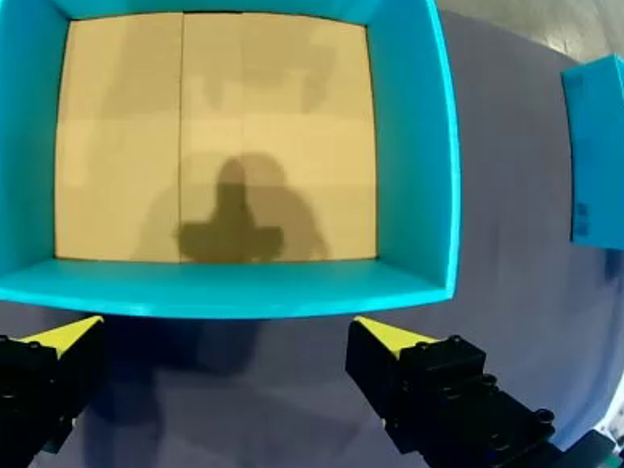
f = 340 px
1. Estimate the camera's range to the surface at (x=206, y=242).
Approx. 332 millimeters
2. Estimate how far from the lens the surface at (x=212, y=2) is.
Approx. 286 millimeters
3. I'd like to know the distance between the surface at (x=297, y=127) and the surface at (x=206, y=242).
Approx. 153 millimeters
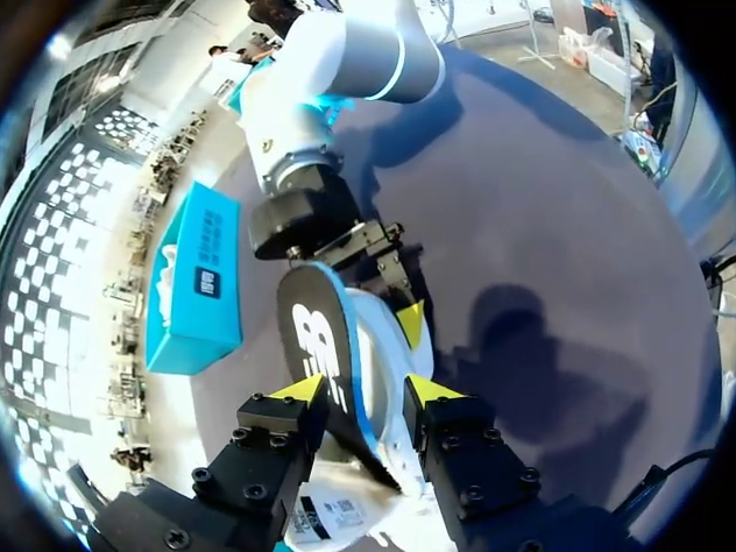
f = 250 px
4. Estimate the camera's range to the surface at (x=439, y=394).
Approx. 89 millimeters
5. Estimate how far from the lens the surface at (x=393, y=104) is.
Approx. 355 millimeters
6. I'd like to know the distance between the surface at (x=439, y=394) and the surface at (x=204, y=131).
Approx. 8775 millimeters
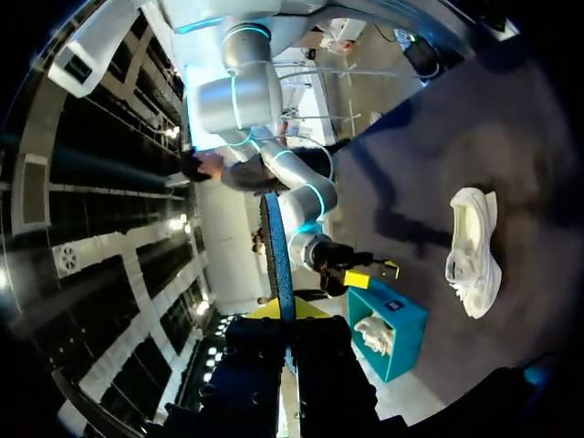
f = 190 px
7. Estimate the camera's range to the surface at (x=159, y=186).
Approx. 4382 millimeters
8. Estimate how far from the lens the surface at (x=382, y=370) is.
Approx. 524 millimeters
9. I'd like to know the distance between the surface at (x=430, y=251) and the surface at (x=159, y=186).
Approx. 5739 millimeters
